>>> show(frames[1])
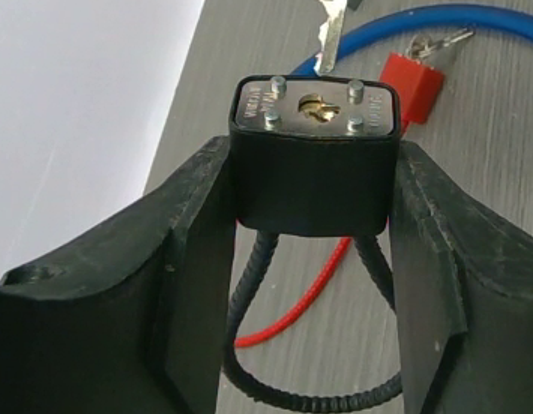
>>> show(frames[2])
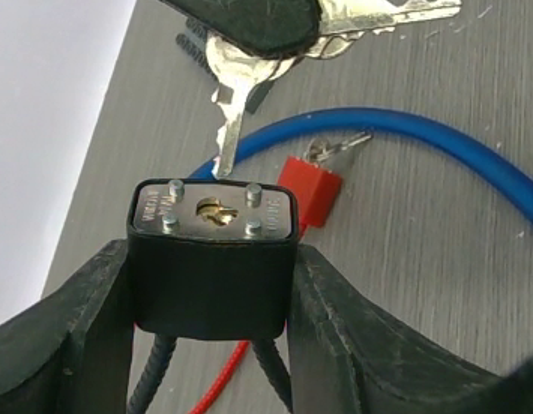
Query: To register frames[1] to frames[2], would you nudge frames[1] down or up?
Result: Down.
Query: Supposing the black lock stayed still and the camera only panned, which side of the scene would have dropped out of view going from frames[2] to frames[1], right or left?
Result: Right.
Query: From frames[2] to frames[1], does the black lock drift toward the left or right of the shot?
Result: Right.
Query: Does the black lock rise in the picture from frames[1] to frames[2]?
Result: No.
